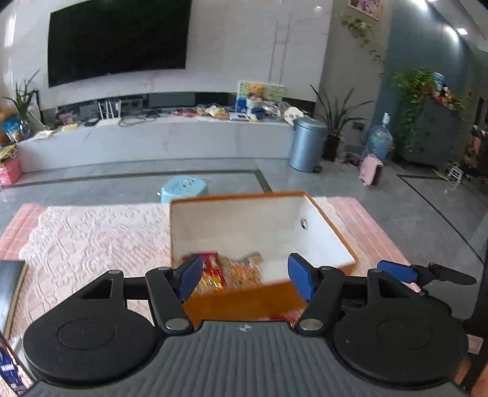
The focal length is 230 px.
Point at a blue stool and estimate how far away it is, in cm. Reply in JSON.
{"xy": [183, 187], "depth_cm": 112.6}
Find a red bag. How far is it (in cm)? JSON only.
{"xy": [210, 268], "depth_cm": 39.9}
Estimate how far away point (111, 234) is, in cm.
47.5
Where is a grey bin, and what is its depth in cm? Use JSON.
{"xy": [306, 143], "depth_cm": 161.6}
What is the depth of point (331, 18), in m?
1.403
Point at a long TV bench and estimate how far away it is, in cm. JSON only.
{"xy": [153, 137], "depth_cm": 155.2}
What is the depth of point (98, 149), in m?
1.475
